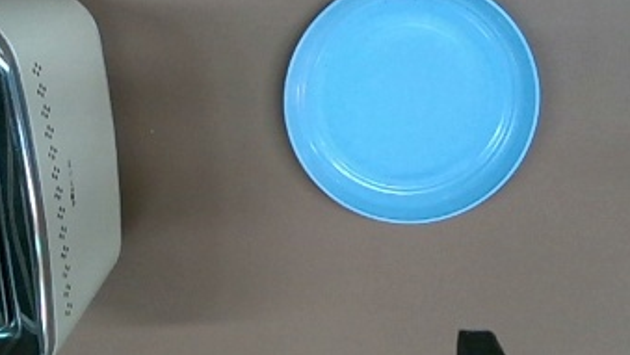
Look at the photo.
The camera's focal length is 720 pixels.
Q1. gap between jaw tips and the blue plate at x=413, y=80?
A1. 17 in.

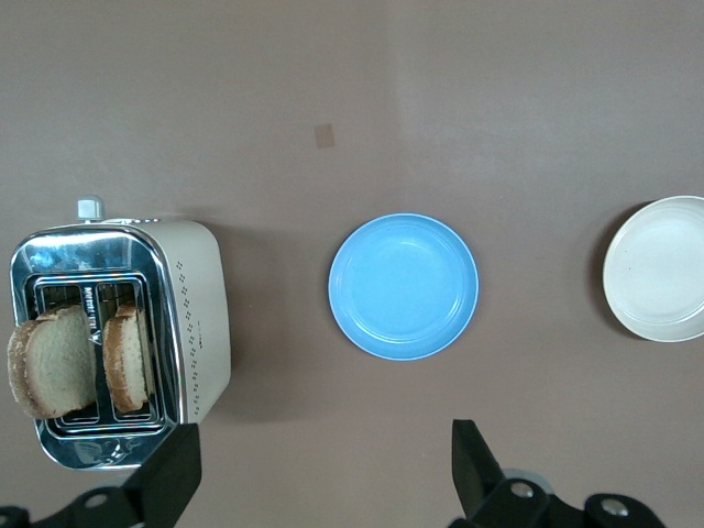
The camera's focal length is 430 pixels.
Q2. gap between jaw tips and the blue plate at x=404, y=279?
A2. 17 in.

